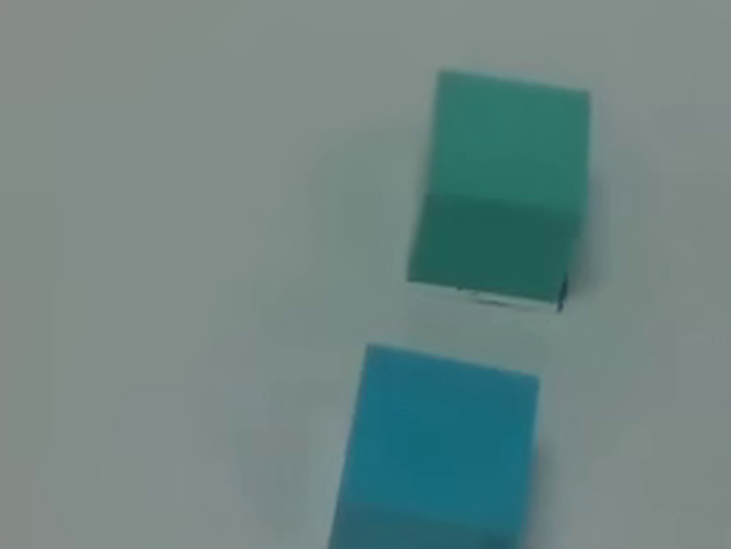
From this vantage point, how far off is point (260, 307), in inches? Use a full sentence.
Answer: The depth at point (260, 307) is 16.9 in.
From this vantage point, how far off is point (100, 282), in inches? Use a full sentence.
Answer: The depth at point (100, 282) is 16.9 in.
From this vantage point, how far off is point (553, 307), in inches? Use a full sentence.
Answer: The depth at point (553, 307) is 17.4 in.
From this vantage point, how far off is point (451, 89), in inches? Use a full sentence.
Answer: The depth at point (451, 89) is 17.0 in.
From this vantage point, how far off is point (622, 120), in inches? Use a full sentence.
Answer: The depth at point (622, 120) is 19.2 in.
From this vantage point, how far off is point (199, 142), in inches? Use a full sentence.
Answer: The depth at point (199, 142) is 18.2 in.
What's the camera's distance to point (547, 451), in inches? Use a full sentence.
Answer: The estimated depth of point (547, 451) from the camera is 16.3 in.
